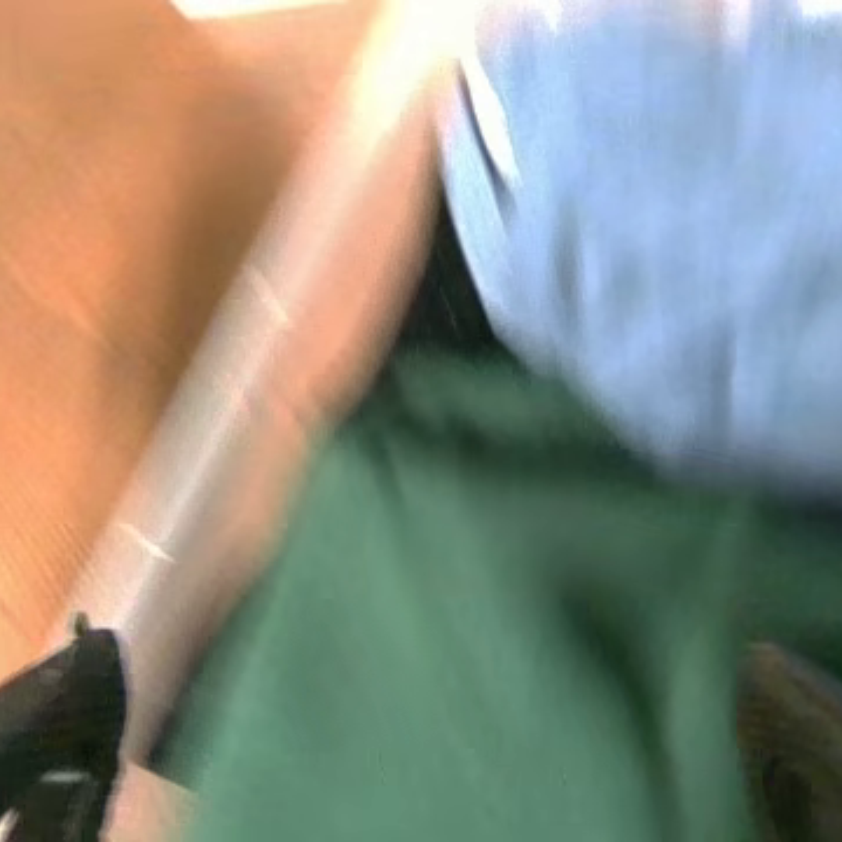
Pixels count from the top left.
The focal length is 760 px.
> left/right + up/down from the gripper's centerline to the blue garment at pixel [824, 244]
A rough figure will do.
right by 8 cm / up by 4 cm
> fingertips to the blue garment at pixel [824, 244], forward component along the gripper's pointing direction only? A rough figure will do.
9 cm
